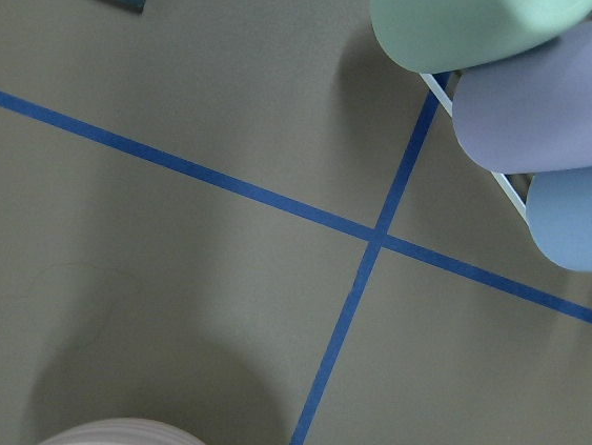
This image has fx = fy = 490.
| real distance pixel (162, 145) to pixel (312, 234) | 12.6 centimeters |
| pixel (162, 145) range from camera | 34.8 centimeters |
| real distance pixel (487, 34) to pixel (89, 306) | 31.2 centimeters |
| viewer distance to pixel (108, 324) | 35.9 centimeters |
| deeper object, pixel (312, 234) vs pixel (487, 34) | pixel (312, 234) |
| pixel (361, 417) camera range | 37.6 centimeters |
